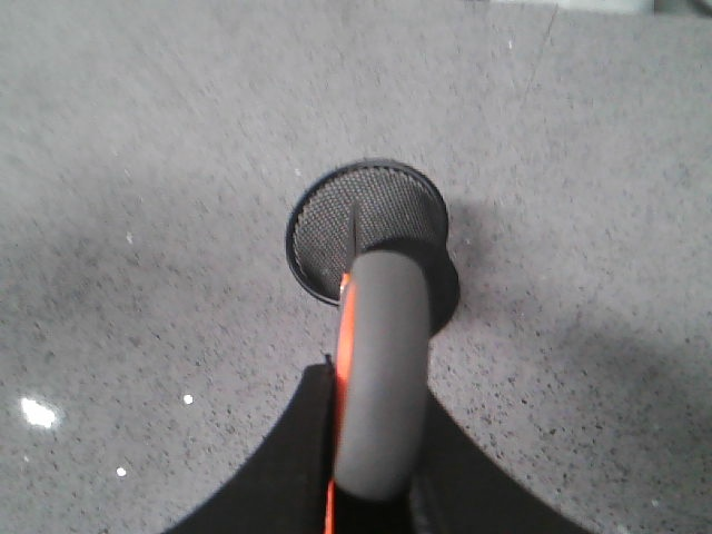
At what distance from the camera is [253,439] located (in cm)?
35.4

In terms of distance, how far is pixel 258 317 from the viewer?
0.390 meters

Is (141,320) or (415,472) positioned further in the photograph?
(141,320)

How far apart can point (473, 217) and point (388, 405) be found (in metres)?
0.325

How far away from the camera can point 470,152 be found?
1.327ft

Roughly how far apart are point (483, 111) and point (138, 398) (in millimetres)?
328

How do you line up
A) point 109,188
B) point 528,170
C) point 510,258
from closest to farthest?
point 510,258 < point 528,170 < point 109,188

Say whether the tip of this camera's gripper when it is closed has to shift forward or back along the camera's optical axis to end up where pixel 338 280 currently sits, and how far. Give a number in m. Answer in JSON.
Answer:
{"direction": "forward", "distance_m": 0.172}

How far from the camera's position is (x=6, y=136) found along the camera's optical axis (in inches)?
21.48

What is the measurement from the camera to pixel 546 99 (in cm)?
40.7

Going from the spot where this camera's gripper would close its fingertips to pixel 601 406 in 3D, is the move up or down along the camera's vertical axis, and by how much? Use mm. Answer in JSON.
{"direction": "down", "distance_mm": 54}

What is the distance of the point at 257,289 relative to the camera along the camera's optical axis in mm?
401

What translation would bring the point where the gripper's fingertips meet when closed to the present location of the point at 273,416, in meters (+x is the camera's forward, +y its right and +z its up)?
(0.240, -0.058, -0.073)

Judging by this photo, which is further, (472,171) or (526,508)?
(472,171)

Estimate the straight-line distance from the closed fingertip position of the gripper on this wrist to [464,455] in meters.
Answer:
0.043

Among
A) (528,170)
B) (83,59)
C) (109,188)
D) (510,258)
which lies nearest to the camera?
(510,258)

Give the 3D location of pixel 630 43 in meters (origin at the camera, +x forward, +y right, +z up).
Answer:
(0.409, 0.201, 0.157)

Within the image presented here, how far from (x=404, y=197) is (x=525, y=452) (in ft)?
0.525

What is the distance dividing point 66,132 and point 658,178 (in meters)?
0.509

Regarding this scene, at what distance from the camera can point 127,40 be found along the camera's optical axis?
0.564m

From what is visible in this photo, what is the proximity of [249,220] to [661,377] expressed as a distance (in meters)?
0.299

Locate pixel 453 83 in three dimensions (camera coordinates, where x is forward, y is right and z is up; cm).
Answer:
(43.6, 7.4, 13.7)

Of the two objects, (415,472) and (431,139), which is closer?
(415,472)

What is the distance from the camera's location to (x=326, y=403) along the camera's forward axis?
9.4cm

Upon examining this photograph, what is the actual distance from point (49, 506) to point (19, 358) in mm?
119

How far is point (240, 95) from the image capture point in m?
0.490

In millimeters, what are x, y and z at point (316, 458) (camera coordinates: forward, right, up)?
(78, -6, -29)
